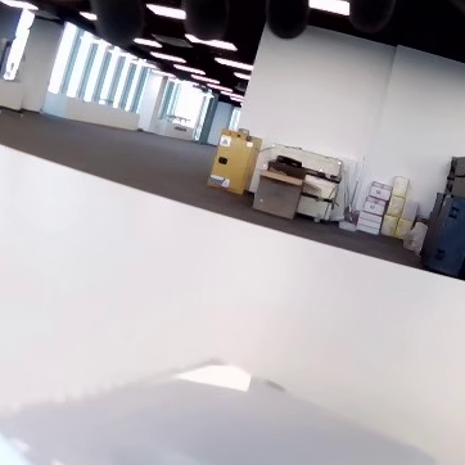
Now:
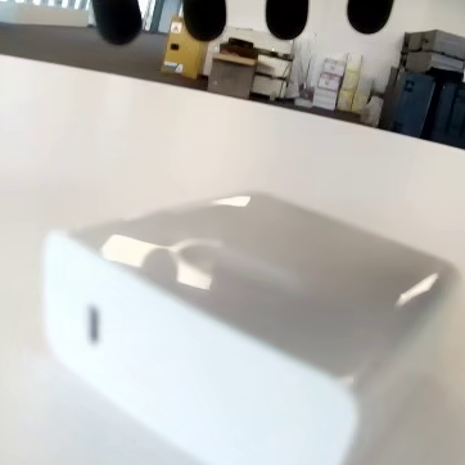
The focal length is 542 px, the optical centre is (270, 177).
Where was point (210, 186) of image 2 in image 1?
[255, 351]
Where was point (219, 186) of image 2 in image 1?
[265, 351]
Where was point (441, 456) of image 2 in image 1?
out of view
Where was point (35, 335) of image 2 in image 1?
out of view
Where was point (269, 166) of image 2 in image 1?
[320, 323]
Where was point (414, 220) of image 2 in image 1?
out of view
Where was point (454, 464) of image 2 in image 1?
out of view
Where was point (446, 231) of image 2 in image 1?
out of view
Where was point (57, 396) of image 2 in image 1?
out of view
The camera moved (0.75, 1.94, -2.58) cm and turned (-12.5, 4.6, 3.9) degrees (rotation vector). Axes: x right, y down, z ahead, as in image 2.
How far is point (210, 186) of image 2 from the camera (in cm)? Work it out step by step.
In image 1: (255, 351)
Lens distortion: too large to triangulate
Depth by eye: about 24.0 cm
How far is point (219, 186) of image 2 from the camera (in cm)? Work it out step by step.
In image 1: (265, 351)
Lens distortion: too large to triangulate
Depth by eye: about 24.3 cm
